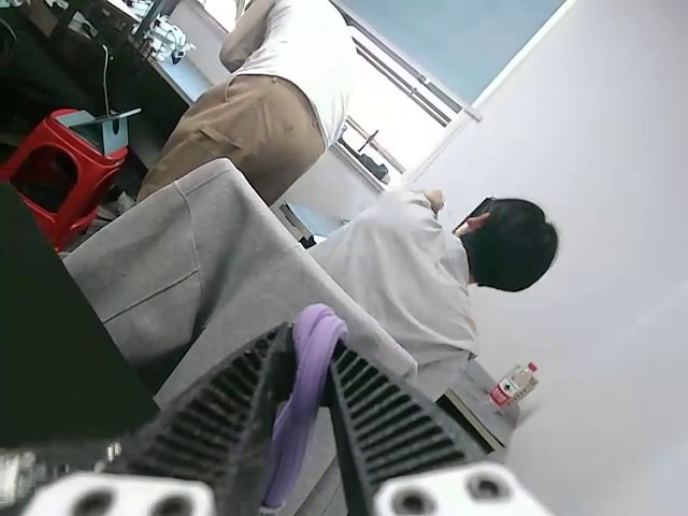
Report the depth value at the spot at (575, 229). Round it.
2.0 meters
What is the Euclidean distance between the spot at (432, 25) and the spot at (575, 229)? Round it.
1.2 meters
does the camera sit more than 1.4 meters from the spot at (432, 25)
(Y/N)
Y
